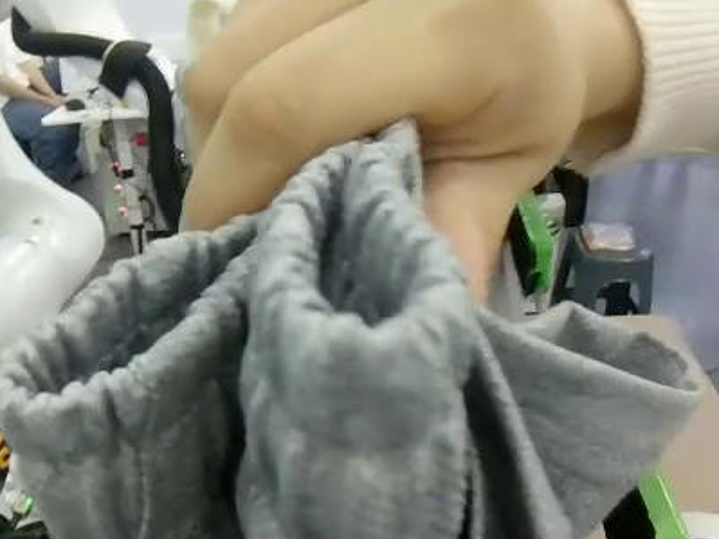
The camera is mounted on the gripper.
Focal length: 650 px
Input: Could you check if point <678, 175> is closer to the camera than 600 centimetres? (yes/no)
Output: Yes.
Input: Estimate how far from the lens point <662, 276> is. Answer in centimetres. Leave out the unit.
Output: 262.0
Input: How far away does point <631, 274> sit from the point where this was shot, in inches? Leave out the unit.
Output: 80.0
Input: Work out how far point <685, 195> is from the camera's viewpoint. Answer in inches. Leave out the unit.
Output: 133.5
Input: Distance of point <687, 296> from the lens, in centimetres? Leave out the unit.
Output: 247.5
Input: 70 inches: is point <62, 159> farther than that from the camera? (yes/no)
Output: Yes.
